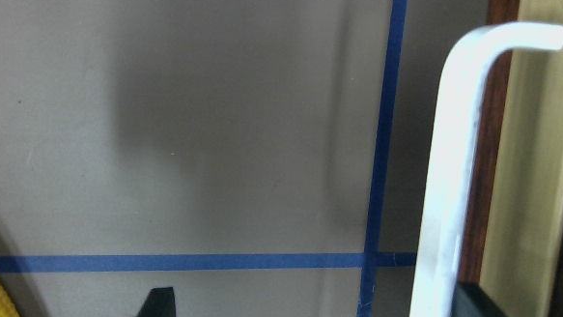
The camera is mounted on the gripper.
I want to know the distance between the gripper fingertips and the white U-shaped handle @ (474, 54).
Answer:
9.7cm
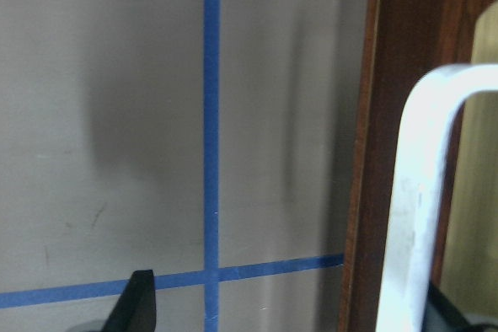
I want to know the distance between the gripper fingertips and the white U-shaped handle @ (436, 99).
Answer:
9.3cm
